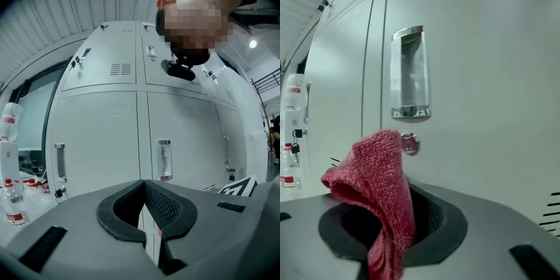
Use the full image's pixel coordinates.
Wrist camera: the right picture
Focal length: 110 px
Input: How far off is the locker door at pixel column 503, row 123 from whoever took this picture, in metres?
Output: 0.083 metres or so.
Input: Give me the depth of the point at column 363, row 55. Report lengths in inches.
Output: Its depth is about 4.9 inches.
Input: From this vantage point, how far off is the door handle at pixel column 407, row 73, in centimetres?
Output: 10.6 centimetres or so.
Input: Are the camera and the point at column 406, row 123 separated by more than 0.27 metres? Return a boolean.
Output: false
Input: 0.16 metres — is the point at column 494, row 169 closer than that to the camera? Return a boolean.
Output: true
